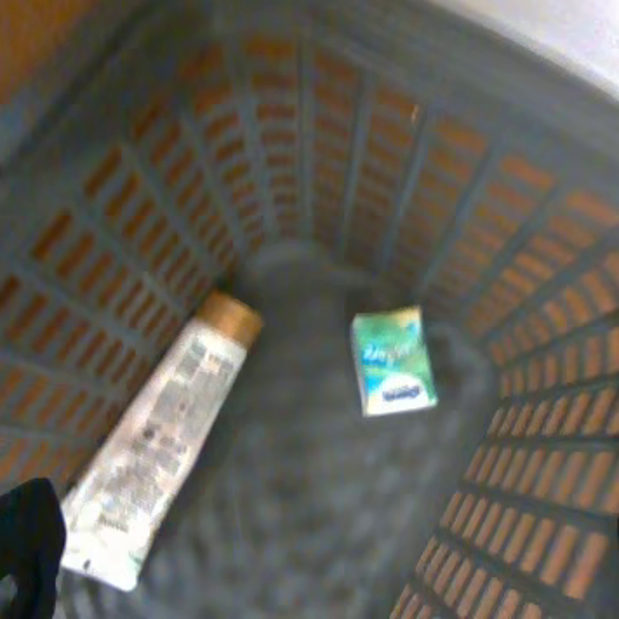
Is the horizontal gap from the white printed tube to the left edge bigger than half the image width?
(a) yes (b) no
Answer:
b
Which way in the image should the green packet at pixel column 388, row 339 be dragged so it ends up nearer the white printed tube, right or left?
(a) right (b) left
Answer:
b
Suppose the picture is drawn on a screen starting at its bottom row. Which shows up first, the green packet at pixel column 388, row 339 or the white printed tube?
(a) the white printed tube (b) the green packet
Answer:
a
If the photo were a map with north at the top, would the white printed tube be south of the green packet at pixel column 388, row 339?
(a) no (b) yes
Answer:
b
